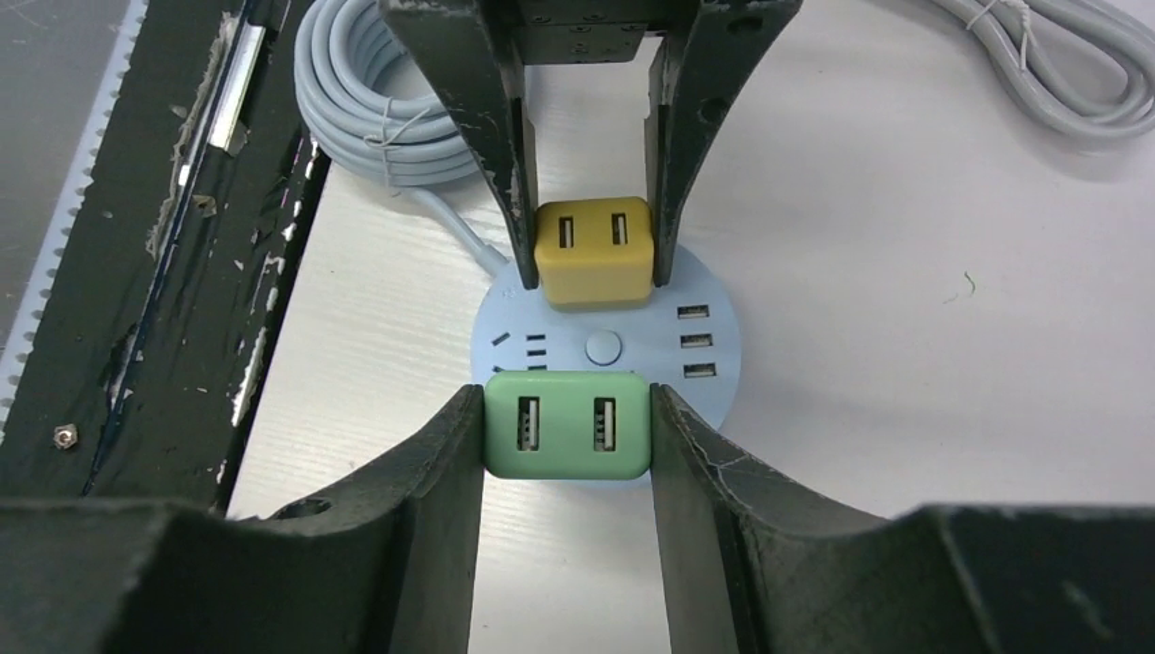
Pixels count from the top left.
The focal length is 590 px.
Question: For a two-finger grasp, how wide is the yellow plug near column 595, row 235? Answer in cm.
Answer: About 4 centimetres.

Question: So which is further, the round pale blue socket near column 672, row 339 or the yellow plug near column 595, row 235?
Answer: The round pale blue socket.

